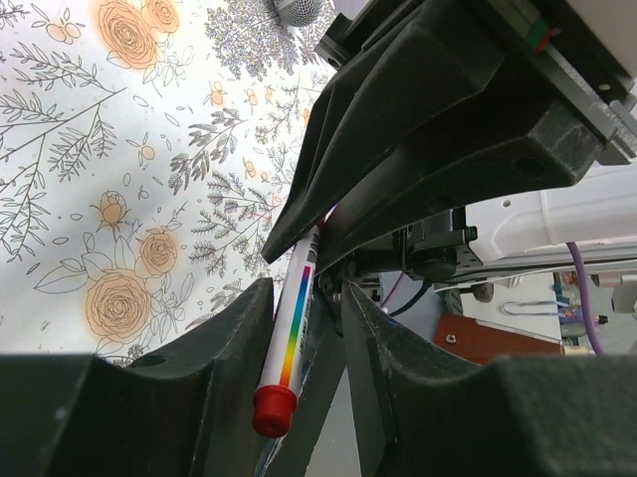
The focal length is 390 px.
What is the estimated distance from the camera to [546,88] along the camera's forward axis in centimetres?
9.1

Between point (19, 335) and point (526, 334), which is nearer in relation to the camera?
point (19, 335)

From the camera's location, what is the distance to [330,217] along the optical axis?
0.555 feet

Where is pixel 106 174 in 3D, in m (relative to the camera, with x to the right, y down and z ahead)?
(-0.118, -0.039, 0.224)

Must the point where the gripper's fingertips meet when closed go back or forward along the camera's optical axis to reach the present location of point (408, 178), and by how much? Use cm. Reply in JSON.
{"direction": "back", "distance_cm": 1.9}

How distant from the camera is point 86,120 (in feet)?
0.71

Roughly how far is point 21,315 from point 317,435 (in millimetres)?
277

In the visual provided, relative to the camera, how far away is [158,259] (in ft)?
0.81

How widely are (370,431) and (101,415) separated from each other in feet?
0.16

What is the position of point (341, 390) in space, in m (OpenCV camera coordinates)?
(0.033, 0.158, 0.416)

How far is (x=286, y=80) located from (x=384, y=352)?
37.5 centimetres

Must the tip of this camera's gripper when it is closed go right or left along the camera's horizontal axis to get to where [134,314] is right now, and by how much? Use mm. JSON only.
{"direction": "left", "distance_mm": 102}

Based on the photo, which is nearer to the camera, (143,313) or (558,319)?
(143,313)

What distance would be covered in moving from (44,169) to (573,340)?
10.460 ft

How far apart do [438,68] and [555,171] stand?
3.9 cm

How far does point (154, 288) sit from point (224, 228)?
0.250 ft

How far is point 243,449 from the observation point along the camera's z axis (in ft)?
0.26

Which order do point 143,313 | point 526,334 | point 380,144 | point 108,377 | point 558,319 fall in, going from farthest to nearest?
point 558,319 > point 526,334 > point 143,313 > point 380,144 > point 108,377

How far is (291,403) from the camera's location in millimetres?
92

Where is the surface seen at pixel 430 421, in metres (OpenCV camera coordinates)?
(0.014, 0.021, 0.046)

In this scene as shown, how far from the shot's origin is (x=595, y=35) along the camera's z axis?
0.09m

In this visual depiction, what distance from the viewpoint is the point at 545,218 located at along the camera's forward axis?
0.33 metres

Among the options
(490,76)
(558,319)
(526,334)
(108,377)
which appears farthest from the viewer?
(558,319)

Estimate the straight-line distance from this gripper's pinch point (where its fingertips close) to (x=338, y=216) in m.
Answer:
0.04

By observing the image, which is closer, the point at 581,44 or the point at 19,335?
the point at 581,44

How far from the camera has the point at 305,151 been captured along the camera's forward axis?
179mm

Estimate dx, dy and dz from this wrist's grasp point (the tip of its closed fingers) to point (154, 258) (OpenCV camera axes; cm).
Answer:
(-9.6, -0.8, 9.5)
